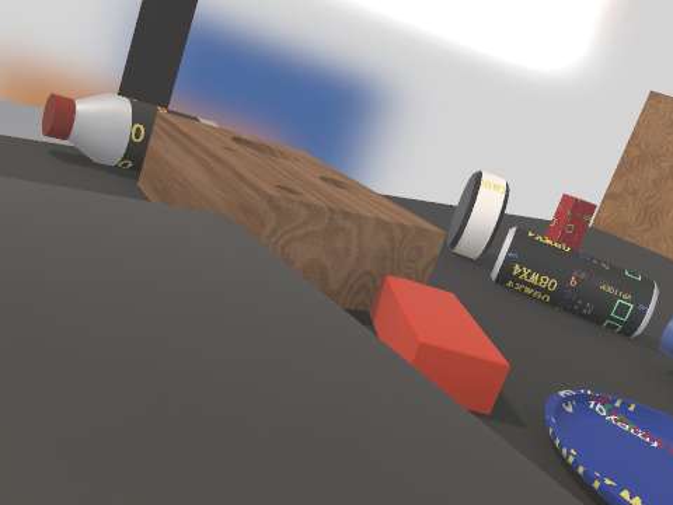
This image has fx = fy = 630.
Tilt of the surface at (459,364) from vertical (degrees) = 0
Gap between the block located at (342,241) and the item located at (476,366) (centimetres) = 0.5
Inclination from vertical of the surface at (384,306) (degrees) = 0
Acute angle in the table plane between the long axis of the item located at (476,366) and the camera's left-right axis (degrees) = 84
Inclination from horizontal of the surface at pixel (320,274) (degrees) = 90
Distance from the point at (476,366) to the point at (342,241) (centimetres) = 10.3
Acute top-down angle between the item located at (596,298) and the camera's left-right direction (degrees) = 19
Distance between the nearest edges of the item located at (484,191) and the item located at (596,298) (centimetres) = 1.6
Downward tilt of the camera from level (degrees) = 14
